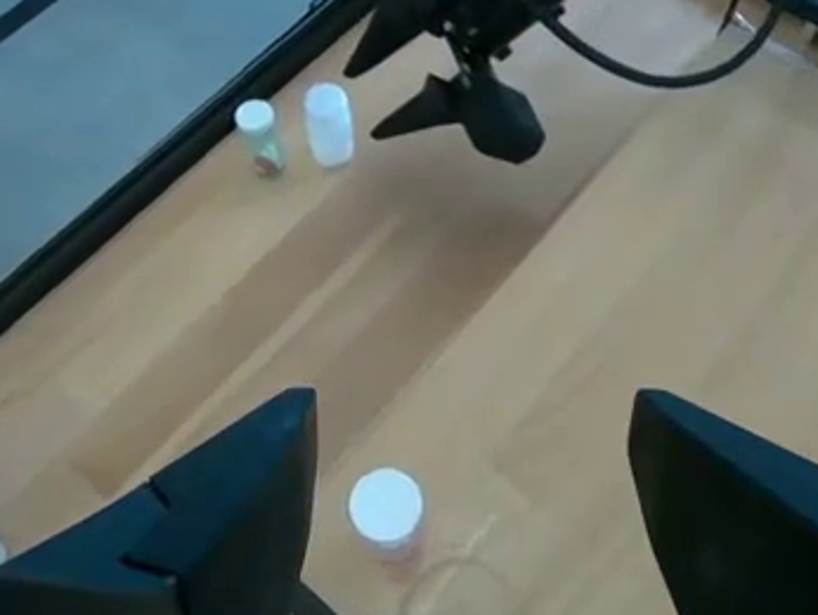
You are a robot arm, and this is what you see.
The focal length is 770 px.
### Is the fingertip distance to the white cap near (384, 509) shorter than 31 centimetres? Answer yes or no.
Yes.

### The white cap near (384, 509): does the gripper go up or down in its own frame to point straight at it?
Down.

